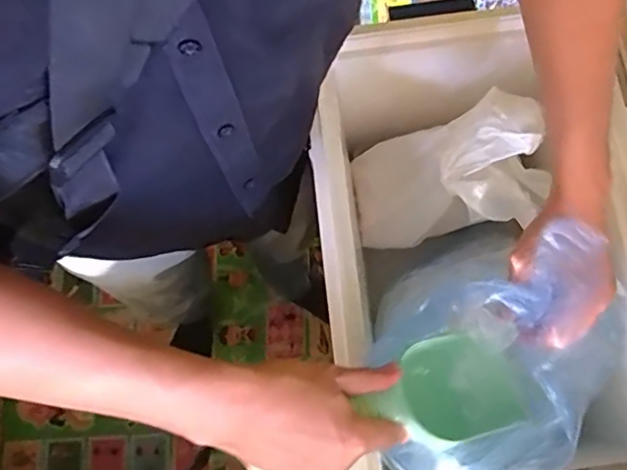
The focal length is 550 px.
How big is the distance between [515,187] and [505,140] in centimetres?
9.7

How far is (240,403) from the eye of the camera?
0.355 m

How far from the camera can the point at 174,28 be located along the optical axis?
28.5 centimetres

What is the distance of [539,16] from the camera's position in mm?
412

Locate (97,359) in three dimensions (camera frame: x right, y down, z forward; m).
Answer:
(-0.126, 0.074, 0.342)

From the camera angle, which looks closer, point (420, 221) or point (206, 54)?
point (206, 54)

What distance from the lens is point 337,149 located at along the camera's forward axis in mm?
568

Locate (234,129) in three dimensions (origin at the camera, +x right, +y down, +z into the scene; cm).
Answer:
(-5.1, -7.0, 37.9)

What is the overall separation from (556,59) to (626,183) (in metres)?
0.172

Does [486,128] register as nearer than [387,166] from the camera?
Yes

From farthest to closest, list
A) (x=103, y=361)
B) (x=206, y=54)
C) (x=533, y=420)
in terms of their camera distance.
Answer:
(x=533, y=420), (x=103, y=361), (x=206, y=54)

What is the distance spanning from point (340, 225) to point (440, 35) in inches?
9.33

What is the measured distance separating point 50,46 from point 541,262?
1.149 ft

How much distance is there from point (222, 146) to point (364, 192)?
29.9 cm

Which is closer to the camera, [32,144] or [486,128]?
[32,144]

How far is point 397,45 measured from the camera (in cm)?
60.2

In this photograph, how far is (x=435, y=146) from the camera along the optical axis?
587 millimetres

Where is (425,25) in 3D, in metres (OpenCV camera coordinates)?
(0.120, -0.224, 0.588)

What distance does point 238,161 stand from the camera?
412 mm

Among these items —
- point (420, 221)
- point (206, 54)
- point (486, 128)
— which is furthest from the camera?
point (420, 221)

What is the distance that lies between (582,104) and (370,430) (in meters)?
0.292

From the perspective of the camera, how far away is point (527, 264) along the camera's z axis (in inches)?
17.90

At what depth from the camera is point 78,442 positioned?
1.239m
